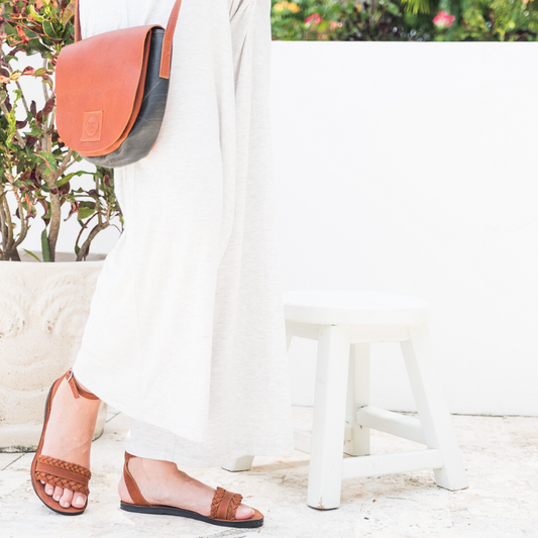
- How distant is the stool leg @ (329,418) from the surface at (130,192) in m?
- 0.53 m
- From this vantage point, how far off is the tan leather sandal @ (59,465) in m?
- 1.75 m
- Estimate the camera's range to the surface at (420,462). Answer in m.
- 1.88 m
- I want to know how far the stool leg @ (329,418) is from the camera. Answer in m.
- 1.81 m
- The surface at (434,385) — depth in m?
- 1.91 m
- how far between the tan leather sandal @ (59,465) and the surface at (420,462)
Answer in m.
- 0.65 m
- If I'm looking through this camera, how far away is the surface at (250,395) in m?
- 1.73 m
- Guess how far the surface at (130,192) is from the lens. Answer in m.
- 1.64 m
